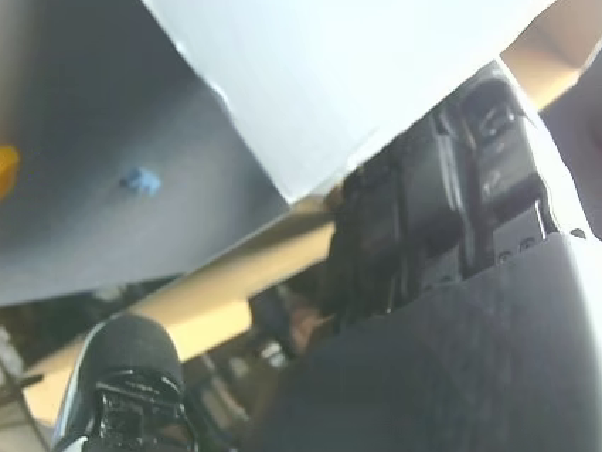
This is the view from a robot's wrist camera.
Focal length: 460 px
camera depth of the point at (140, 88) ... 325 millimeters
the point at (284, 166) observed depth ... 139 millimeters
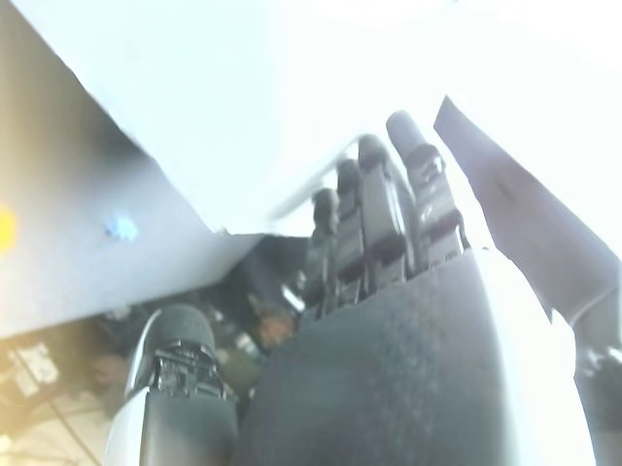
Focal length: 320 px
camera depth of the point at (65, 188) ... 270 millimeters
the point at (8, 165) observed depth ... 218 millimeters
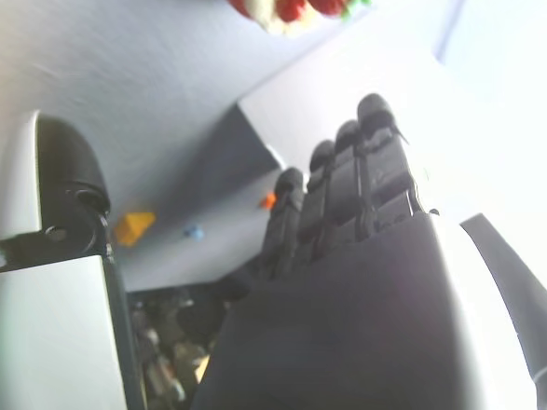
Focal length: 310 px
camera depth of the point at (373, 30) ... 241 millimeters
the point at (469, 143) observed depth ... 205 millimeters
